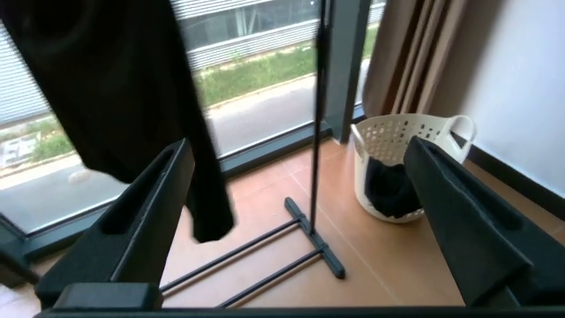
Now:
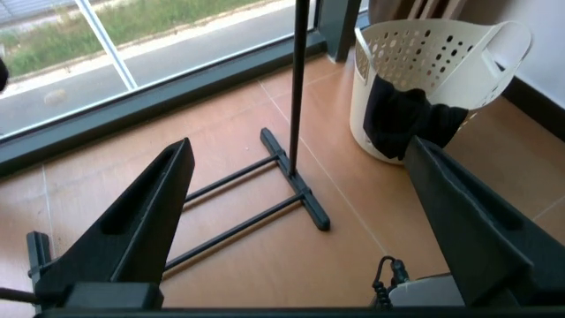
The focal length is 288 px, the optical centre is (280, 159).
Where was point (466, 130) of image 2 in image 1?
hidden
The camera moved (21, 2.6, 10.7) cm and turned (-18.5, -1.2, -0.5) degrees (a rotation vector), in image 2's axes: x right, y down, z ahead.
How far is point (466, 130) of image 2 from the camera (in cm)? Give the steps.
Match in image 1: hidden, so can't triangulate
Estimated depth ≈ 111.1 cm
